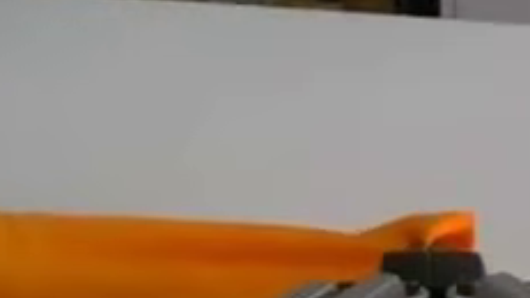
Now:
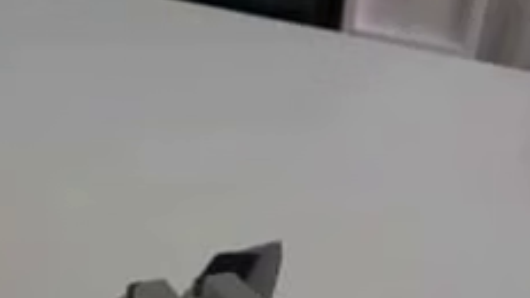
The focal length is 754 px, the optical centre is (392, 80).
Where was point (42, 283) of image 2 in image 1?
out of view
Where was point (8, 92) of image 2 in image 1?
out of view
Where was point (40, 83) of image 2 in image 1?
out of view
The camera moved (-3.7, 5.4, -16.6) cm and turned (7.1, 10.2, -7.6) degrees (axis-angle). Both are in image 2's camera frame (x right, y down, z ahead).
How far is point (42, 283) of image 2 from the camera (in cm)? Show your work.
In image 1: out of view, so can't triangulate
Depth ≈ 33.1 cm
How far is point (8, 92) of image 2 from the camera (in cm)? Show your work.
In image 1: out of view, so can't triangulate
Depth ≈ 47.5 cm
